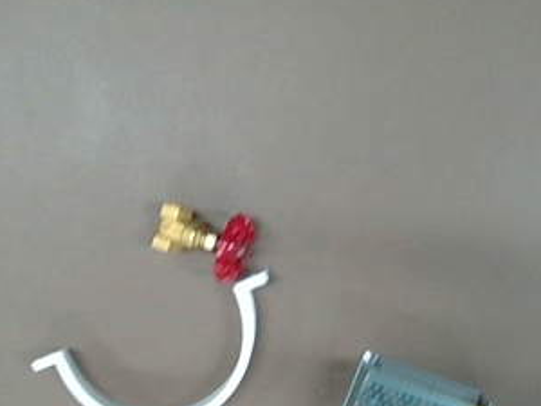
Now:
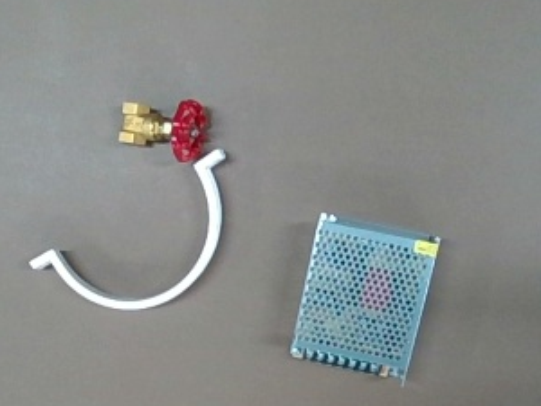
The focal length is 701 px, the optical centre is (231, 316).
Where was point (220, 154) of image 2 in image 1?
[264, 276]
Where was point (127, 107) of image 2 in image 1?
[167, 209]
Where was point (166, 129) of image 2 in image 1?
[209, 242]
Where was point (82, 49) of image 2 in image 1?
[122, 132]
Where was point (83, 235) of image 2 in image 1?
[97, 335]
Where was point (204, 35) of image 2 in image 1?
[264, 139]
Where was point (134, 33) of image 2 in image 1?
[185, 124]
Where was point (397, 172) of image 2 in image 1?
[454, 321]
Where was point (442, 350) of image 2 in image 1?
out of view
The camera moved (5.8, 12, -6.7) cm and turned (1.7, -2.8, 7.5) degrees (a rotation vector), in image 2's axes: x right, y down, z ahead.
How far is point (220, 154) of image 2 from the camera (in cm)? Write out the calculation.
Same point in image 1: (264, 276)
Lens distortion: small
Without the rotation = (264, 276) rotated by (-1.7, 2.8, -7.5) degrees = (294, 290)
Disparity in y = 290 - 154 = 136 px
Pixels from centre = 290 - 316 = -26 px
Depth = (focal length * move down - pixels from centre * move ahead) / disparity = (701 * 12 - (-26) * (-6.7)) / 136 = (8412 - 174.2) / 136 = 8237.8 / 136 = 60.6 cm
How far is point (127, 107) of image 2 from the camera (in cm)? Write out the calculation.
Same point in image 1: (167, 209)
Lens distortion: small
Without the rotation = (167, 209) rotated by (-1.7, 2.8, -7.5) degrees = (190, 237)
Disparity in y = 237 - 107 = 130 px
Pixels from centre = 237 - 316 = -79 px
Depth = (focal length * move down - pixels from centre * move ahead) / disparity = (701 * 12 - (-79) * (-6.7)) / 130 = (8412 - 529.3) / 130 = 7882.7 / 130 = 60.6 cm
